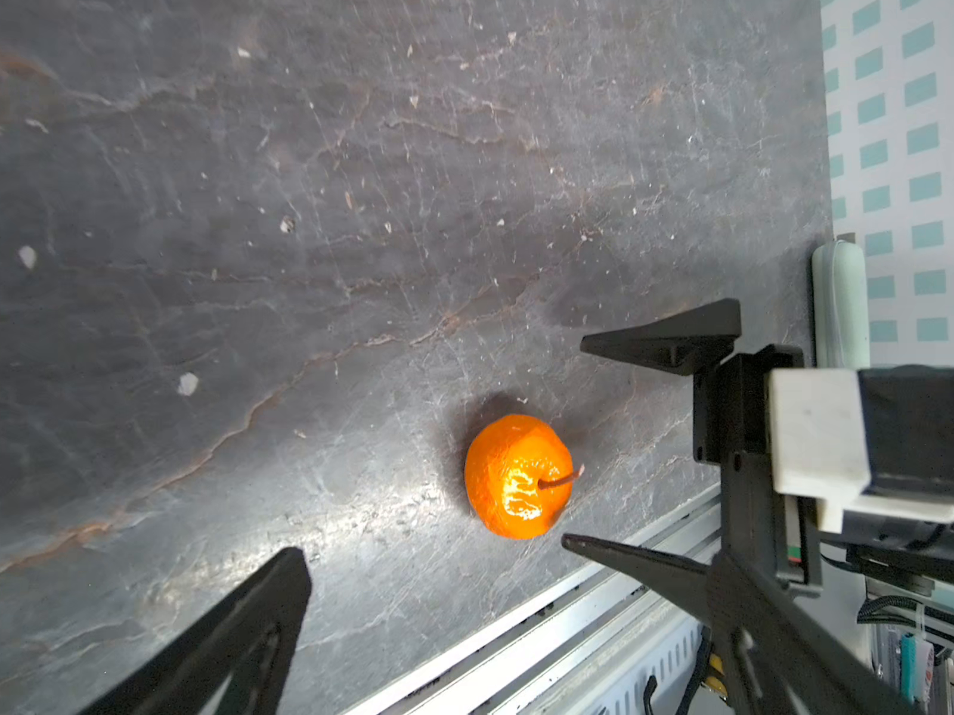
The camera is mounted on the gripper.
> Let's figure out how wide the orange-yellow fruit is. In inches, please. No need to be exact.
about 2 inches
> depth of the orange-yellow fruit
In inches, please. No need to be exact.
about 8 inches
